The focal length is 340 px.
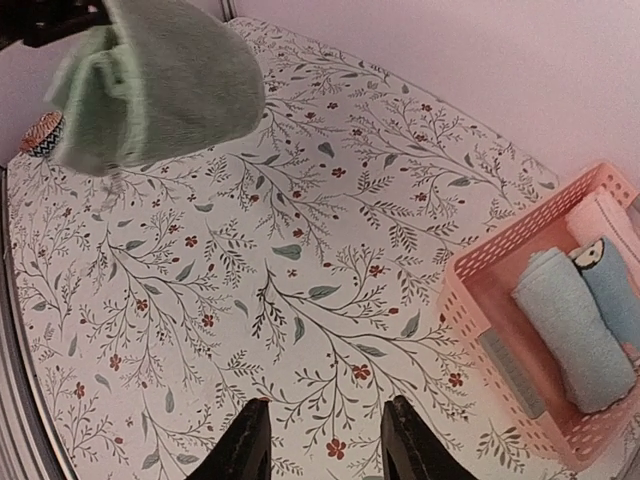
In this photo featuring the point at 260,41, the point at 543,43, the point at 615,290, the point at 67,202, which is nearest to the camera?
the point at 615,290

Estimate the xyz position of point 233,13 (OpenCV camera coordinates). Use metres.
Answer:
(-0.240, -0.609, 0.767)

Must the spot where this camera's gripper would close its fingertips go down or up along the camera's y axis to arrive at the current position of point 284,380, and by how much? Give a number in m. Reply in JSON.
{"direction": "down", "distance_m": 0.080}

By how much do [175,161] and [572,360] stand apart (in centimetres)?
54.5

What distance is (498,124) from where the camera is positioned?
0.44 metres

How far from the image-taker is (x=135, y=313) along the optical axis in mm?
341

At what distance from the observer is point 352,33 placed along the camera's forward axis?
0.54 m

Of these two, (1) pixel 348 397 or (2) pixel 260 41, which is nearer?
(1) pixel 348 397

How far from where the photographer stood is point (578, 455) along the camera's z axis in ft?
0.57

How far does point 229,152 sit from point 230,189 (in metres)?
0.07

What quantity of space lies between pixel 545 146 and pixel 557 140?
2.3 cm

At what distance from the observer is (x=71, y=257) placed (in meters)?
0.39

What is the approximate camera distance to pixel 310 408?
0.925 feet

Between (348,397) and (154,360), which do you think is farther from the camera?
(154,360)

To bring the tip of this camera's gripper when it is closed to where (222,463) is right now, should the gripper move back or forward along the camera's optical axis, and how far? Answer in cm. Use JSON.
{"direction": "back", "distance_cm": 3.4}

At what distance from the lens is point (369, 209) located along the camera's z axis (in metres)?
0.39

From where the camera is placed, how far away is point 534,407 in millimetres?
190

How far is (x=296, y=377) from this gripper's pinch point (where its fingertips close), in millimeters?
220

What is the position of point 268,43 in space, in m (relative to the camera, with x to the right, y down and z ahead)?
(-0.113, -0.412, 0.638)

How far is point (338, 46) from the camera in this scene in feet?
1.96

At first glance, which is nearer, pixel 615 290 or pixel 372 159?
pixel 615 290

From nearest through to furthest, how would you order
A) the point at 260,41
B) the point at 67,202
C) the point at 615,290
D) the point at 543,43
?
the point at 615,290 → the point at 543,43 → the point at 67,202 → the point at 260,41

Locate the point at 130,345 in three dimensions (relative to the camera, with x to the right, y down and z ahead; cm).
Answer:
(-21.0, 11.8, 32.1)

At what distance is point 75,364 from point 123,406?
9.0 centimetres

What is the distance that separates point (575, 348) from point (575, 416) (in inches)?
3.16

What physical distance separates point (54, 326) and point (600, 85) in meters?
0.73

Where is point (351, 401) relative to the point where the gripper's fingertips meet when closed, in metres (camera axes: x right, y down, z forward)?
(0.025, 0.095, 0.189)
